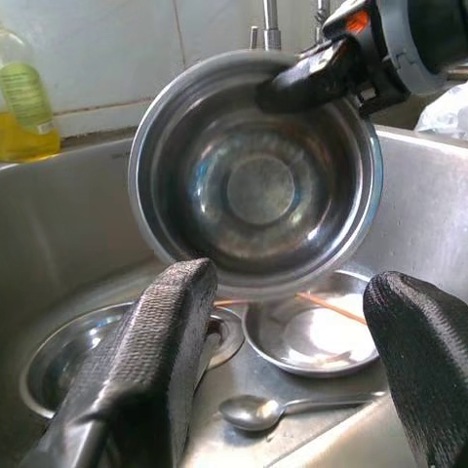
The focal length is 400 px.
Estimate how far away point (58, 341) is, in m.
0.419
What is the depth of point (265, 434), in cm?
34.0
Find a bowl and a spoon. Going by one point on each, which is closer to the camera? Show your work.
Bowl: pixel (258, 185), depth ~ 30.3 cm
Spoon: pixel (265, 409), depth ~ 35.4 cm
Depths: 30.3 < 35.4
Closer to the camera: bowl
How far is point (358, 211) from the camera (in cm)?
27.9
